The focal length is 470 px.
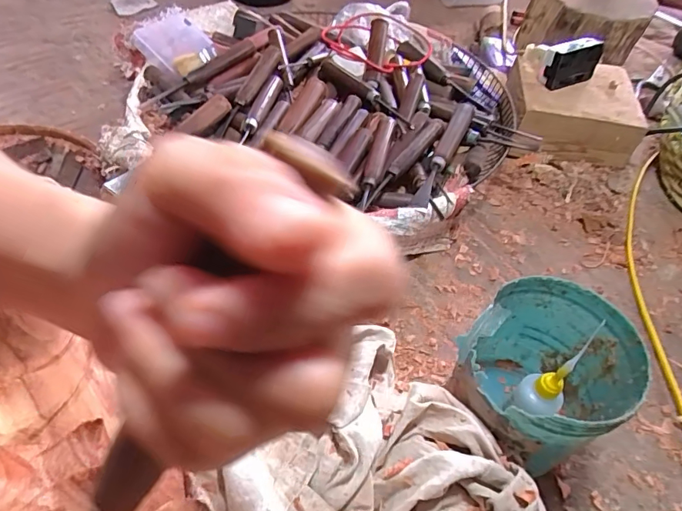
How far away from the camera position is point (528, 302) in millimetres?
372

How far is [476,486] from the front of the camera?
0.922 feet

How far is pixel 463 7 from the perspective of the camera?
101.5 cm

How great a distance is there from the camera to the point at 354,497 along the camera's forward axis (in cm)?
27.9

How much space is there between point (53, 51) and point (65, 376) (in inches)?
30.74

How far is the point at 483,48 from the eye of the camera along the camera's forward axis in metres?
0.844

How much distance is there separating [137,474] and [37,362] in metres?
0.120

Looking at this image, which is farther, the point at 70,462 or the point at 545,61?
the point at 545,61

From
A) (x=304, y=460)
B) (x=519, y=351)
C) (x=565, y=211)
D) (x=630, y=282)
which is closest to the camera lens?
(x=304, y=460)

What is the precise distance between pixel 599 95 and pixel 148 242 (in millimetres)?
685

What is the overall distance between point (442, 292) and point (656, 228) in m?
0.298

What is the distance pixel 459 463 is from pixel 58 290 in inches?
9.13

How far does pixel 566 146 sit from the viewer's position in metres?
0.627

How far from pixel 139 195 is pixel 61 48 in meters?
0.870

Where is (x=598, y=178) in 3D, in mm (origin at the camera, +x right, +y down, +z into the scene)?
(340, -101, 622)

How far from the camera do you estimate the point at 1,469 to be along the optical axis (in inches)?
6.04

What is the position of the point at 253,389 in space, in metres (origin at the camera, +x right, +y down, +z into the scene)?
(-0.018, 0.027, 0.095)

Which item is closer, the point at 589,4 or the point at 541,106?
the point at 541,106

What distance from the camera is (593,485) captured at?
37.5 centimetres

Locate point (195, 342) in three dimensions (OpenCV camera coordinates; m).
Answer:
(-0.029, 0.017, 0.094)

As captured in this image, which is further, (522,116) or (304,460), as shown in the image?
(522,116)

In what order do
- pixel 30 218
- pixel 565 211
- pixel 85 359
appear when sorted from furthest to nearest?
pixel 565 211
pixel 85 359
pixel 30 218

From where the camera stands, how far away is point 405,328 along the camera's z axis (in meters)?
0.458
